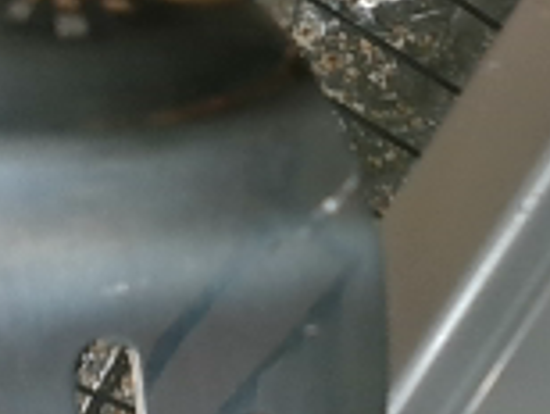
(1) Compute the depth of the surface at column 483, row 351 in camera coordinates. No need to be exact. Tell me briefly.
Solution: Roughly 15 centimetres from the viewpoint.
(2) Of the surface at column 408, row 105 and the surface at column 466, row 283, which has the smaller depth? Tell me briefly.
Solution: The surface at column 466, row 283 is in front.
(3) Now find how far the surface at column 405, row 73 is from the surface at column 483, row 351. No need to be exact. Tell me briefly.
Solution: Approximately 18 centimetres.
(4) So is the surface at column 405, row 73 further from the camera than 60 centimetres, would you say? Return a boolean.
Solution: false
(5) Which object, the surface at column 348, row 48 or the surface at column 544, row 8, has more distance to the camera? Tell me briefly.
Solution: Farther: the surface at column 348, row 48
(6) So how far away from us is the surface at column 494, row 376 in this picture? No need to be exact. Tell me briefly.
Solution: I'd estimate 15 centimetres.
